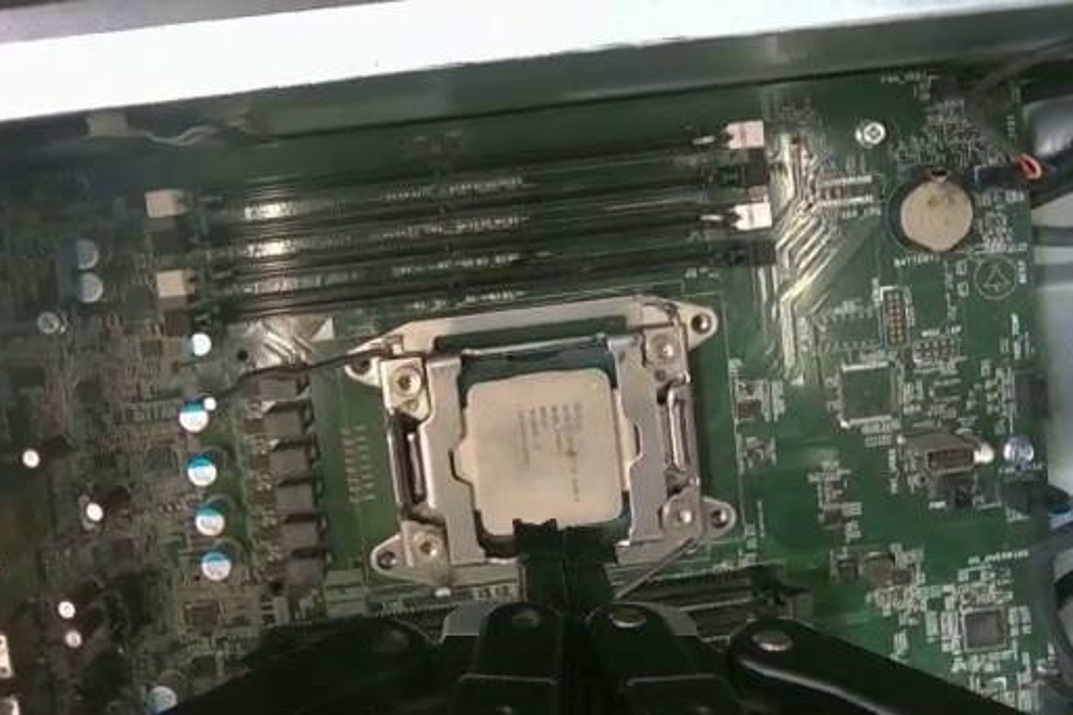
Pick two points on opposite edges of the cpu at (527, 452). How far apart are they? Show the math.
Actual span ~ 4.4 cm
Edges: (455, 461), (617, 441)
Span in the image = sqrt((617 - 455)**2 + (461 - 441)**2) = 163 px
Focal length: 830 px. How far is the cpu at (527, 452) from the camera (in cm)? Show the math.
Depth = focal length * actual span / span in the image = 830 * 4.4 / 163 = 22.4 cm
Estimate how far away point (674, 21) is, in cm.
7.8
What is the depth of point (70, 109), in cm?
7.6
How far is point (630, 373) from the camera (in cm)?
22.5
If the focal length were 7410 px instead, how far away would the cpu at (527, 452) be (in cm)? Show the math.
Depth = focal length * actual span / span in the image = 7410 * 4.4 / 163 = 200.0 cm
